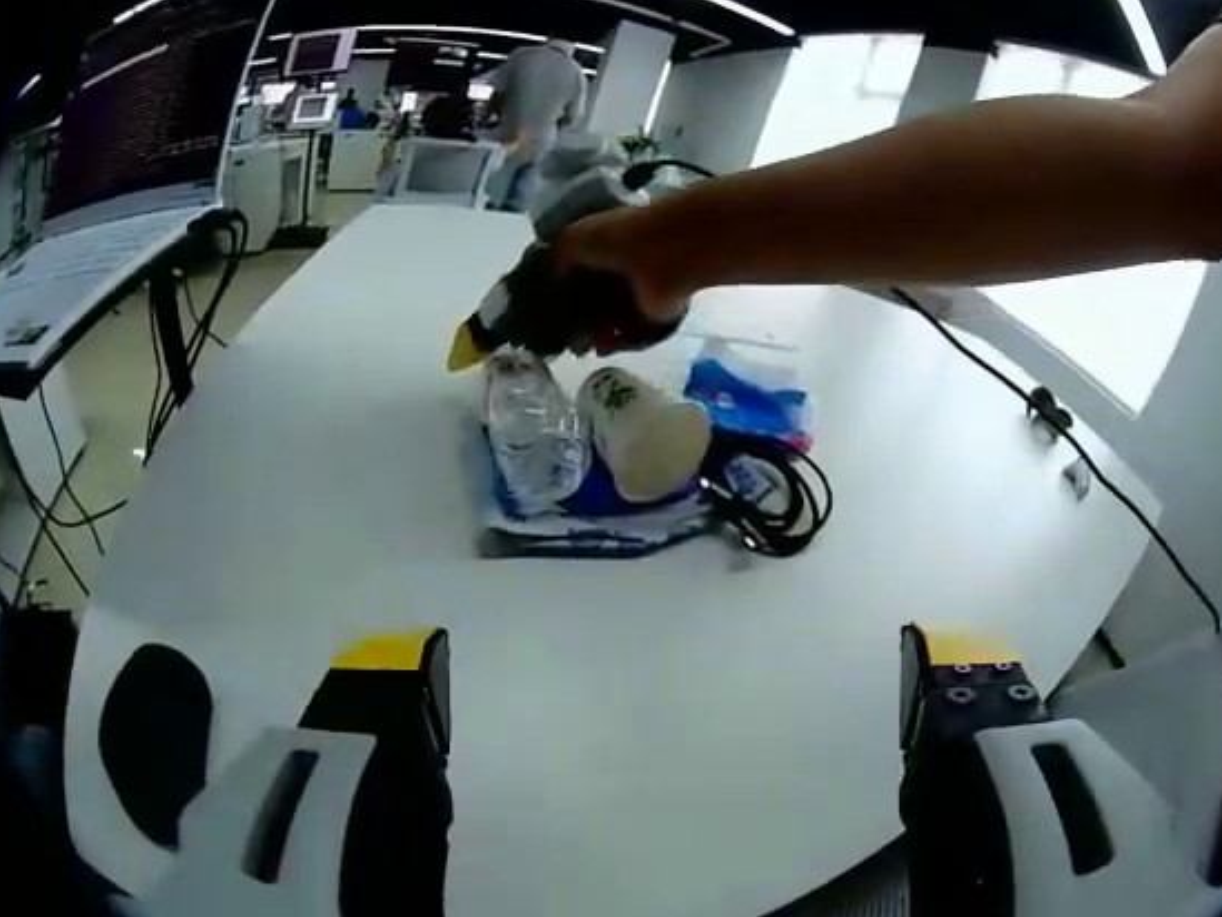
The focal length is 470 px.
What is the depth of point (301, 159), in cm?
220.3
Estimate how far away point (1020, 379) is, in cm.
130.4
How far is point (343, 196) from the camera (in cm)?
358.9
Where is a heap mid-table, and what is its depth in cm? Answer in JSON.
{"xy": [348, 510], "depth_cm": 23.8}
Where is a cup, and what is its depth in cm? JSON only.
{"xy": [646, 435], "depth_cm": 27.9}
